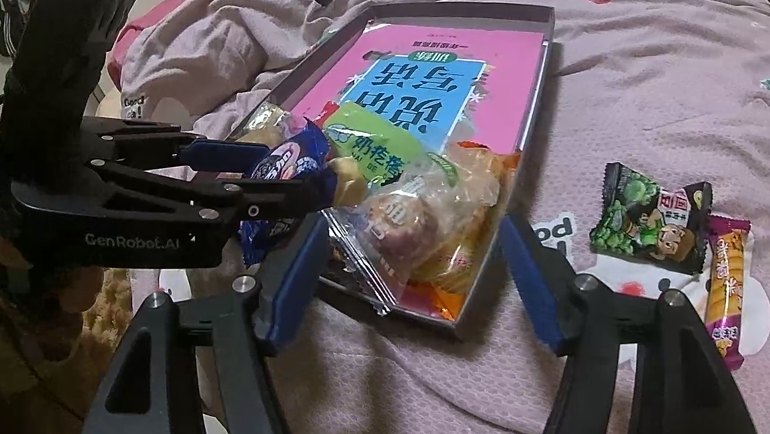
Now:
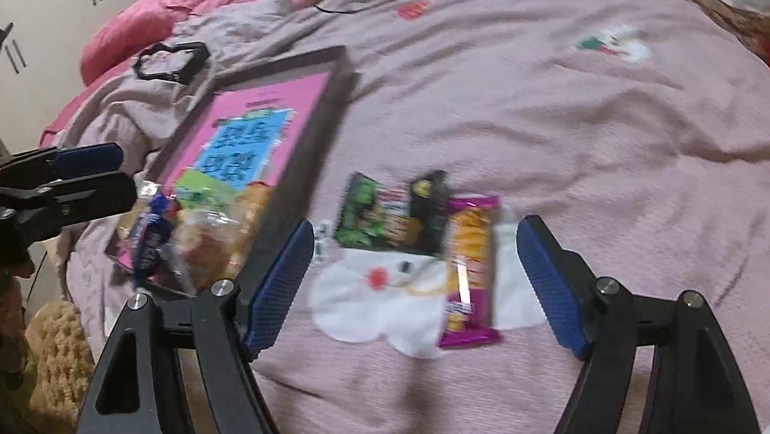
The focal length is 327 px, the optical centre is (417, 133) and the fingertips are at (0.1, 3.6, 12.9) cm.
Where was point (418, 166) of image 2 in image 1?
[672, 170]
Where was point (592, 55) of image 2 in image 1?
out of view
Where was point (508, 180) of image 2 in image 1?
[751, 207]
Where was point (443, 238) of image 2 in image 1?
[706, 257]
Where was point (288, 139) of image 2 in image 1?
[490, 96]
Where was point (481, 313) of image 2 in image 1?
[737, 339]
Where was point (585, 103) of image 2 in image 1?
out of view
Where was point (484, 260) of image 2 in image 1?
[742, 285]
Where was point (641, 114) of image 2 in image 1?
out of view
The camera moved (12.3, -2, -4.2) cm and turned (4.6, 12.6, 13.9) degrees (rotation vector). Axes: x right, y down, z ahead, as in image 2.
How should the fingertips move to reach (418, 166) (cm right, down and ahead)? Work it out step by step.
Match in image 1: (672, 170)
Lens distortion: too large to triangulate
Depth ≈ 22.8 cm
Right of the camera = (x - centre x) * depth / focal length = (418 - 417) * 22.8 / 327 = 0.1 cm
Down from the camera = (y - centre y) * depth / focal length = (166 - 133) * 22.8 / 327 = 2.3 cm
Offset = (right, down, depth) - fingertips = (0.1, 2.3, 22.8) - (0.1, 3.6, 12.9) = (0.0, -1.3, 9.9) cm
Is that point where the fingertips would close? no
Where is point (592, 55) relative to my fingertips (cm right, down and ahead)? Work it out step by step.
Match in image 1: out of view, so can't triangulate
Depth ≈ 26.4 cm
Right of the camera ≈ 16.2 cm
Down from the camera ≈ -7.2 cm
Offset = (right, down, depth) - fingertips = (16.2, -7.2, 26.4) - (0.1, 3.6, 12.9) = (16.1, -10.8, 13.5) cm
Is that point where the fingertips would close? no
